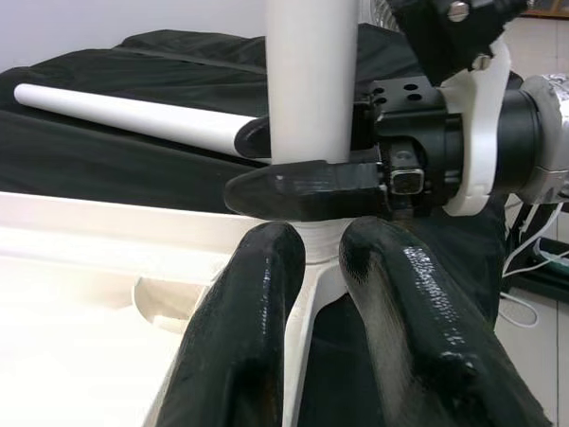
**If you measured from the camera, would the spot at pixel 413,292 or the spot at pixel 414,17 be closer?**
The spot at pixel 413,292.

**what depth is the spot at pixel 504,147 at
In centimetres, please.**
14.8cm.

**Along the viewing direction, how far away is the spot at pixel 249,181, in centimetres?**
15.5cm.

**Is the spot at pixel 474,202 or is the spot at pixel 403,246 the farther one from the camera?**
The spot at pixel 474,202.

